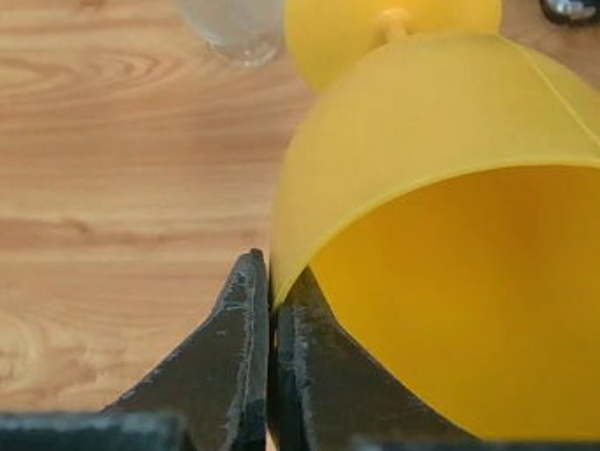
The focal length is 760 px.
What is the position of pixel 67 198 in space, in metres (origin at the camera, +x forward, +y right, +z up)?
(0.503, -0.155, 0.018)

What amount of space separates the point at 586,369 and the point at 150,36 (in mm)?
433

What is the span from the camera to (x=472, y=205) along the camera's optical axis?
181 millimetres

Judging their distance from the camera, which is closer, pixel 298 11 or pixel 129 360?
pixel 298 11

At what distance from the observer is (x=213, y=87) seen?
50.9 cm

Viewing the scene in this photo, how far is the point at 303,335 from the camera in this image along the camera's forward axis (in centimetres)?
10.3

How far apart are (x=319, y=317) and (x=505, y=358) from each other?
0.231 feet

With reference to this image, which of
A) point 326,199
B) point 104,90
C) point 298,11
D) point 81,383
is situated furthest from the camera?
point 104,90

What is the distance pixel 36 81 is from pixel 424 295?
42.5 cm

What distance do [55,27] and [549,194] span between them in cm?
45.2

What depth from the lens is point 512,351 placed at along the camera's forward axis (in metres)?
0.166

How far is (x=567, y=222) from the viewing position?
16.3cm

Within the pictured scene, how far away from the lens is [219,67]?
51.2 cm

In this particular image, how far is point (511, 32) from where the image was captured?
0.494 meters

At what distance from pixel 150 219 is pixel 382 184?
40.0 centimetres

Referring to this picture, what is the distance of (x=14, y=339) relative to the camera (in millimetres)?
486

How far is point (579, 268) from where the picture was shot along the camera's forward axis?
0.529 ft

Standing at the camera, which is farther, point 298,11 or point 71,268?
point 71,268

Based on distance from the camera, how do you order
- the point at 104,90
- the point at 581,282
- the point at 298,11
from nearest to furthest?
1. the point at 581,282
2. the point at 298,11
3. the point at 104,90

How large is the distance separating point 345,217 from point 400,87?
0.033 m

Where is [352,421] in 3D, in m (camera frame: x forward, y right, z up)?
(0.076, 0.005, -0.019)

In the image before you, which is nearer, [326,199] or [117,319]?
[326,199]

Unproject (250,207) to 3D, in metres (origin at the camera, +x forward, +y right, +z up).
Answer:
(0.488, -0.032, 0.012)
